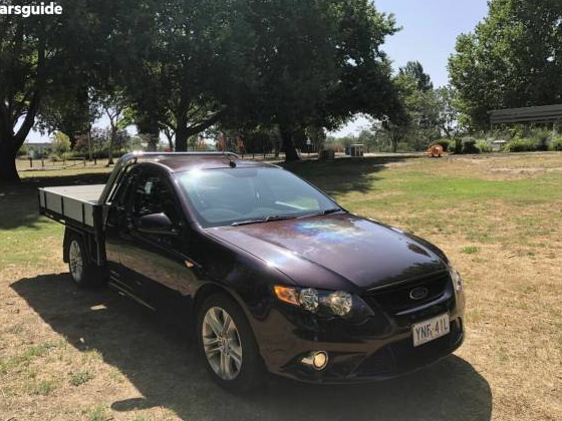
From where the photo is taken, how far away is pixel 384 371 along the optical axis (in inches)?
121

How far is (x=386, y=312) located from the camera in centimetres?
313

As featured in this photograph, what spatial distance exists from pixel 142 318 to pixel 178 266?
1536 millimetres

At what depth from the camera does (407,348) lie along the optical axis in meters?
3.17

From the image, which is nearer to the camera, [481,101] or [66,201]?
[66,201]

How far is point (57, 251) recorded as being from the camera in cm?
844

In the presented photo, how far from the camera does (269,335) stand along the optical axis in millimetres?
3139

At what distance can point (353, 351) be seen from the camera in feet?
9.93

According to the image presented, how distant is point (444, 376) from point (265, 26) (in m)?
23.5

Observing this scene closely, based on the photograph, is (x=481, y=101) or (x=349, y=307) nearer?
(x=349, y=307)

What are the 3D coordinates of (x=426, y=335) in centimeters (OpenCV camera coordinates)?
(94, 81, 327)

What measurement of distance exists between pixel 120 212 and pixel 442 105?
78.4 metres

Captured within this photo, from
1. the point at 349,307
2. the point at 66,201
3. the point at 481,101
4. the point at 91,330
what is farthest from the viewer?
the point at 481,101

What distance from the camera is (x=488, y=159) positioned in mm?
22690

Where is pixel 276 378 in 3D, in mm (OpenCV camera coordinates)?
(-30, 1095, 3261)

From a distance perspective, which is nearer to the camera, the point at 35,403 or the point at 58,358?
the point at 35,403

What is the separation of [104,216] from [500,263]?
16.6ft

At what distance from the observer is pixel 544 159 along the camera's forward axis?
21.2 m

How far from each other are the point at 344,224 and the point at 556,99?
147 ft

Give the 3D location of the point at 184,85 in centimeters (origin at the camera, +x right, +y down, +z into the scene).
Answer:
(-413, -532, 2132)

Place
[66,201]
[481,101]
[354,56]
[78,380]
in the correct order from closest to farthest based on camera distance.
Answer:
1. [78,380]
2. [66,201]
3. [354,56]
4. [481,101]

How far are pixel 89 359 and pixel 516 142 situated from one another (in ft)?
97.1

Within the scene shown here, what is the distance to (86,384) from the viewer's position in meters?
3.73
